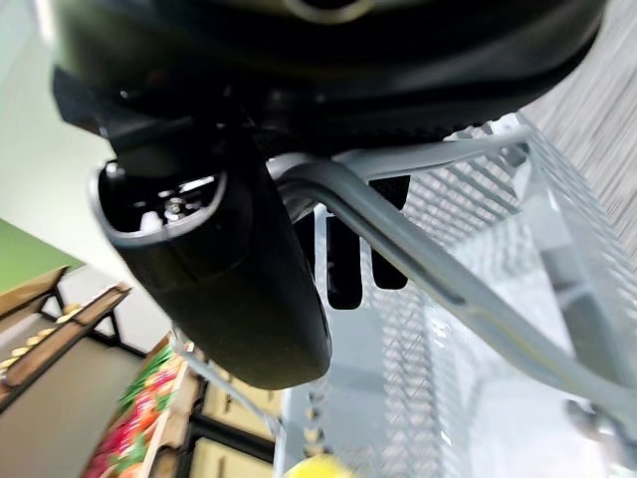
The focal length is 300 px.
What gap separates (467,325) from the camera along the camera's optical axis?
3.36 inches

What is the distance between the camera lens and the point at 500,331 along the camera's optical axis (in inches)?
3.41

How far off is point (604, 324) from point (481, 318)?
0.342 feet

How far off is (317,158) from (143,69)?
3.5 cm

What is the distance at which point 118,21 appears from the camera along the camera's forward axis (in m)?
0.042

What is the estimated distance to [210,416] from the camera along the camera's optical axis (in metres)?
0.979

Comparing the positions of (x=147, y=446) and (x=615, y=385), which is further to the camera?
(x=147, y=446)

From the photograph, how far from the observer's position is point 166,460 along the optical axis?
79.4cm

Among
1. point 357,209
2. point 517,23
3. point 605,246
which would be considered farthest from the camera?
point 605,246

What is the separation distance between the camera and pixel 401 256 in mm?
74

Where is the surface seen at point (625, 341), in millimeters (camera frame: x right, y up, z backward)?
(140, -42, -134)

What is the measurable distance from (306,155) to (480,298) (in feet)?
0.192

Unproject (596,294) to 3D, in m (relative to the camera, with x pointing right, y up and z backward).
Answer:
(0.139, -0.023, -0.149)

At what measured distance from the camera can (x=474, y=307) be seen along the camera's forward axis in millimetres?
80

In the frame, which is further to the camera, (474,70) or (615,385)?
(615,385)

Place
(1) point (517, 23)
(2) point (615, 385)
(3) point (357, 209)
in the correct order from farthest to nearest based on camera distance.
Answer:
(2) point (615, 385)
(3) point (357, 209)
(1) point (517, 23)

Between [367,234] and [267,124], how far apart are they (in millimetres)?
33

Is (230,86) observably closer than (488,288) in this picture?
Yes

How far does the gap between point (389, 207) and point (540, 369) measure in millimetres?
79

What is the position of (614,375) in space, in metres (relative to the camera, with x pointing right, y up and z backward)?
(0.124, -0.053, -0.123)

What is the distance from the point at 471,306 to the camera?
8.0 cm

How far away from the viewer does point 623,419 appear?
12.7 centimetres

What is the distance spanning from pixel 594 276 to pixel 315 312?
171 mm
